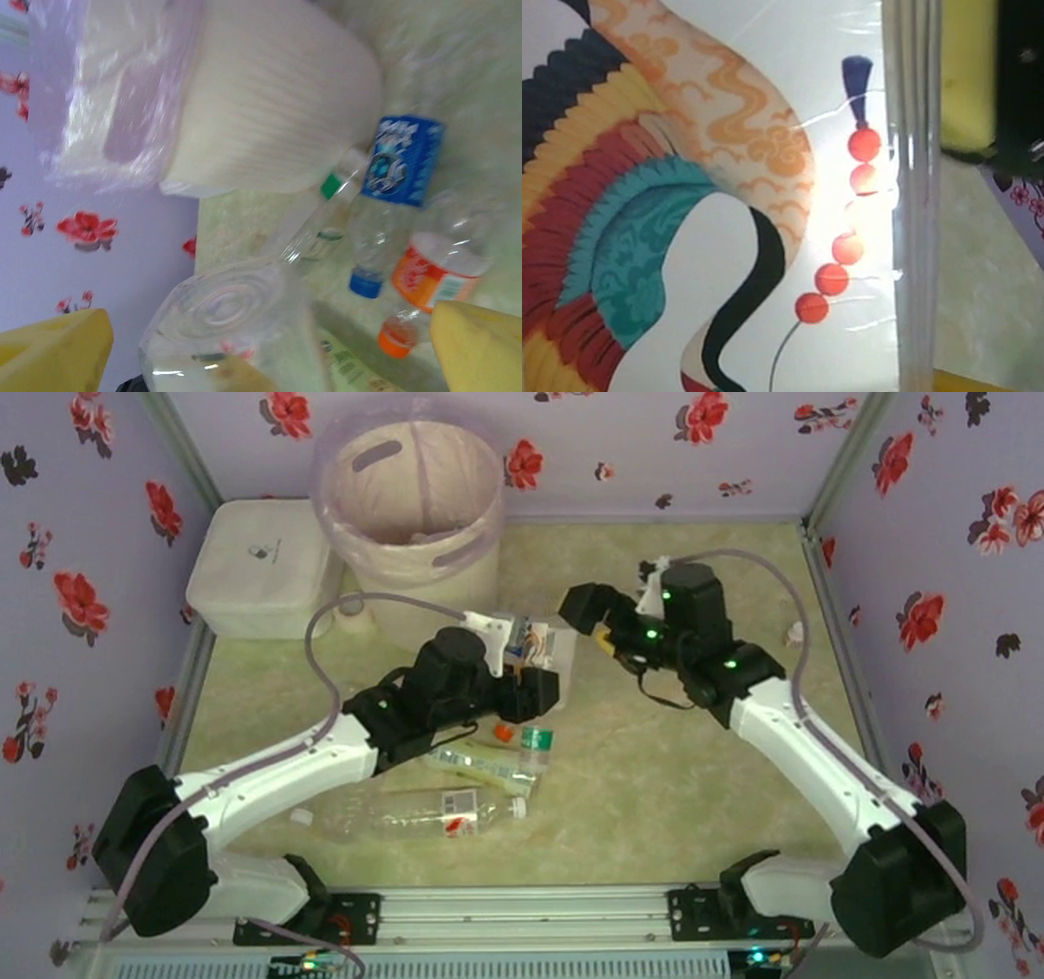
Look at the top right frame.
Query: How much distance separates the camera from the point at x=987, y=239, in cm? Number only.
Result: 56.4
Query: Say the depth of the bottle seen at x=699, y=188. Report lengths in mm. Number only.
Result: 59
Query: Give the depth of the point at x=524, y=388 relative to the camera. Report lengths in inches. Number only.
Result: 2.4
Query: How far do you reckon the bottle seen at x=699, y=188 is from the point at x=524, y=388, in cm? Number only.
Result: 2.8
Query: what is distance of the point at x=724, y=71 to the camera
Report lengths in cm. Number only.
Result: 5.7
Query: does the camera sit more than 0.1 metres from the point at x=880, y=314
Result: no
